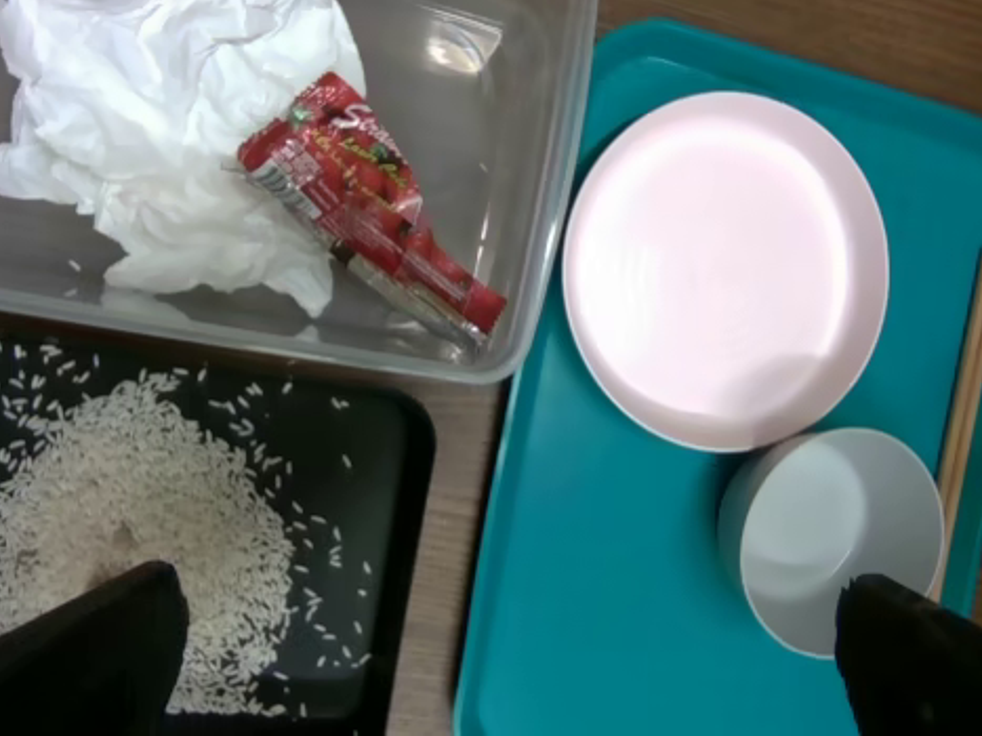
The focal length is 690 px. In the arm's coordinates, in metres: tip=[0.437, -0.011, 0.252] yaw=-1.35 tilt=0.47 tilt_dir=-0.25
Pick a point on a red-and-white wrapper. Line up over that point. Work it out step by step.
Red-and-white wrapper: at (324, 158)
Spot straight below the gripper: (396, 408)
Offset right in the picture ~ -0.033 m
Offset up in the picture ~ 0.113 m
Picture right, in the arm's axes = (cos(yaw), sin(yaw)) = (cos(-1.35), sin(-1.35)) = (0.219, -0.976)
Picture up, in the arm's axes = (-sin(yaw), cos(yaw)) = (0.976, 0.219)
Move = offset right * picture right + offset up * picture up = -0.033 * (0.219, -0.976) + 0.113 * (0.976, 0.219) = (0.103, 0.057) m
New position = tip + move = (0.437, -0.011) + (0.103, 0.057) = (0.540, 0.046) m
Distance to move = sqrt(0.103**2 + 0.057**2) = 0.118 m
Already lined up (within 0.02 m)? 0.118 >= 0.02, so no
